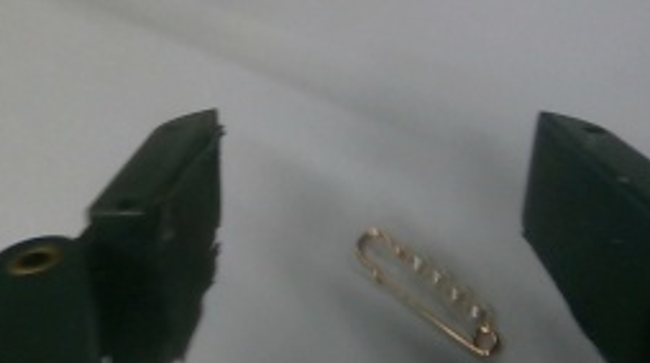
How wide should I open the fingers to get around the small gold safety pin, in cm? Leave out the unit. 1.2
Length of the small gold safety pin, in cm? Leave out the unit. 3.9
